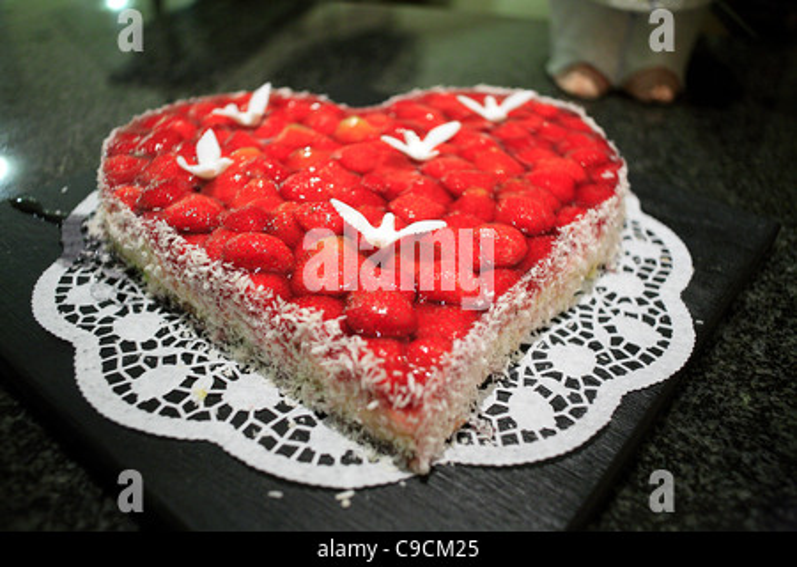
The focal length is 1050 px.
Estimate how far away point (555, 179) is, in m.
0.528
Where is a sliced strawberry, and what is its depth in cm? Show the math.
Location: (317, 183)
Edge pixels: (280, 192), (355, 174)
Apparent span = √((355 − 280)² + (192 − 174)²) = 77 px
Real span ≈ 3.7 cm
Depth = focal length × real span ÷ apparent span = 1050 × 3.7 ÷ 77 = 50.5 cm
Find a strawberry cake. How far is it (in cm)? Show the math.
Location: (365, 240)
Edge pixels: (94, 224), (610, 256)
Apparent span = √((610 − 94)² + (256 − 224)²) = 517 px
Real span ≈ 24.4 cm
Depth = focal length × real span ÷ apparent span = 1050 × 24.4 ÷ 517 = 49.6 cm
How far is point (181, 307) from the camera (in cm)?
51.0
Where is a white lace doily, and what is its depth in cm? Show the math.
Location: (294, 438)
Edge pixels: (77, 369), (682, 364)
Apparent span = √((682 − 77)² + (369 − 364)²) = 605 px
Real span ≈ 27.7 cm
Depth = focal length × real span ÷ apparent span = 1050 × 27.7 ÷ 605 = 48.1 cm
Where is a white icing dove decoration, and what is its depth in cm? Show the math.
Location: (385, 225)
Edge pixels: (335, 209), (441, 227)
Apparent span = √((441 − 335)² + (227 − 209)²) = 108 px
Real span ≈ 4.8 cm
Depth = focal length × real span ÷ apparent span = 1050 × 4.8 ÷ 108 = 46.7 cm
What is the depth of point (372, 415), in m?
0.439
